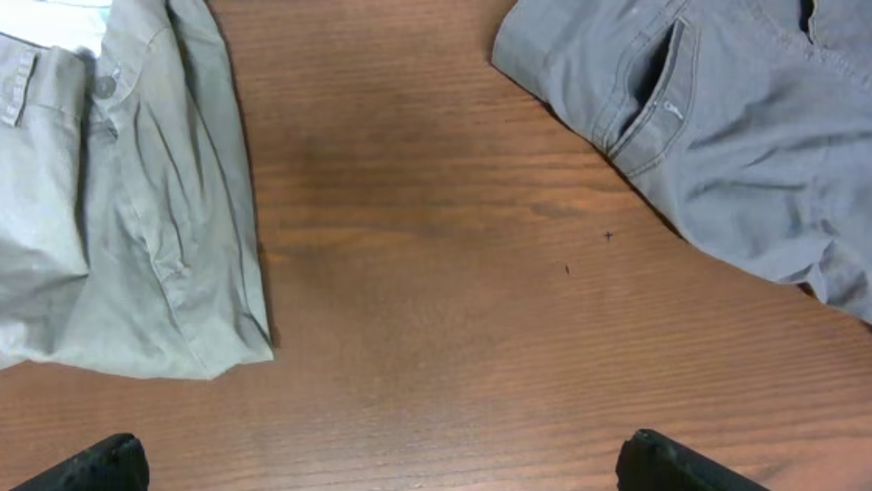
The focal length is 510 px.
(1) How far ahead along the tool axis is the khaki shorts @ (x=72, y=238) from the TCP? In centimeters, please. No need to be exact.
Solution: Approximately 21 cm
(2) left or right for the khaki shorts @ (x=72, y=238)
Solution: Left
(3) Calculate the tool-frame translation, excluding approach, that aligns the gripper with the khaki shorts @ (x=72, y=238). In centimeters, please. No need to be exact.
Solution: Left 19 cm; down 4 cm
